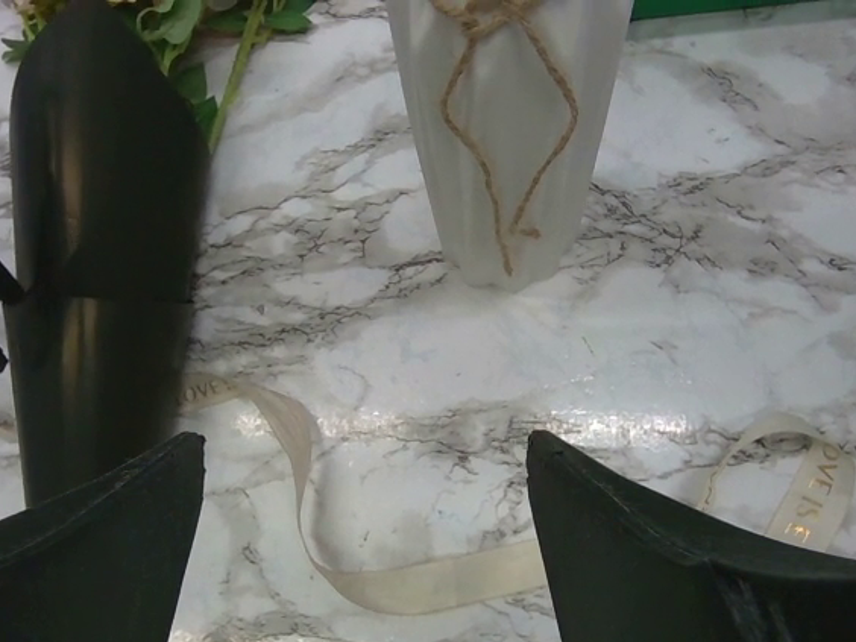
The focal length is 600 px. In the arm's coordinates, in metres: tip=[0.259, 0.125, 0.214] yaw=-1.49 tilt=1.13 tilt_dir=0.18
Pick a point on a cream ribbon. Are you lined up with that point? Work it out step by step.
Cream ribbon: at (448, 583)
Spot straight below the gripper: (444, 488)
Offset right in the picture ≈ 0.000 m
Offset up in the picture ≈ -0.051 m
Picture right, in the arm's axes = (cos(yaw), sin(yaw)) = (cos(-1.49), sin(-1.49)) = (0.081, -0.997)
Picture up, in the arm's axes = (-sin(yaw), cos(yaw)) = (0.997, 0.081)
Move = offset right × picture right + offset up × picture up = 0.000 × (0.081, -0.997) + (-0.051) × (0.997, 0.081) = (-0.051, -0.004) m
New position = tip + move = (0.259, 0.125) + (-0.051, -0.004) = (0.208, 0.121) m
Length of the move = √((-0.051)² + (-0.004)²) = 0.051 m
Lined up (within 0.02 m)? 0.051 ≥ 0.02, so no
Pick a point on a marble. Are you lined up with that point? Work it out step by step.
Marble: at (704, 307)
Spot straight below the gripper: (444, 488)
Offset right in the picture ≈ 0.150 m
Offset up in the picture ≈ 0.098 m
Picture right, in the arm's axes = (cos(yaw), sin(yaw)) = (cos(-1.49), sin(-1.49)) = (0.081, -0.997)
Picture up, in the arm's axes = (-sin(yaw), cos(yaw)) = (0.997, 0.081)
Move = offset right × picture right + offset up × picture up = 0.150 × (0.081, -0.997) + 0.098 × (0.997, 0.081) = (0.110, -0.142) m
New position = tip + move = (0.259, 0.125) + (0.110, -0.142) = (0.369, -0.017) m
Length of the move = √(0.110² + (-0.142)²) = 0.180 m
Lined up (within 0.02 m)? 0.180 ≥ 0.02, so no
